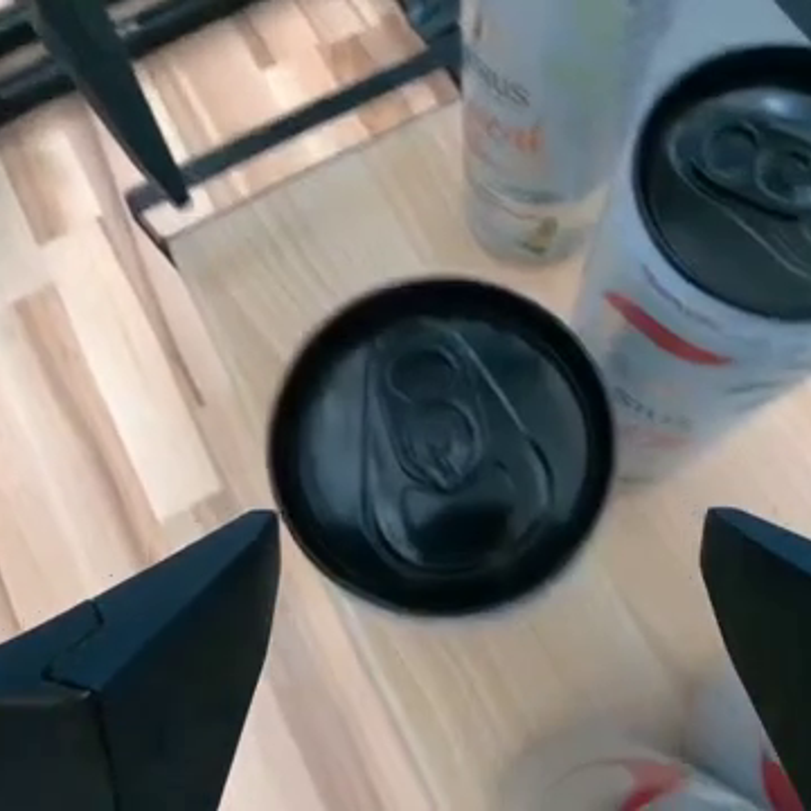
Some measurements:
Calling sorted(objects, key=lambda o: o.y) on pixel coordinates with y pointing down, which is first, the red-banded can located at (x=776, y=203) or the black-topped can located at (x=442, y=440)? The red-banded can.
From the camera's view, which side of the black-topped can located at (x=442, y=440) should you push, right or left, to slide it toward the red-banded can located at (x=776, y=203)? Left.
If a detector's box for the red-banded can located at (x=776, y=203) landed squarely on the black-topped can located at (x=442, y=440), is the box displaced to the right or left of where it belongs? Left.
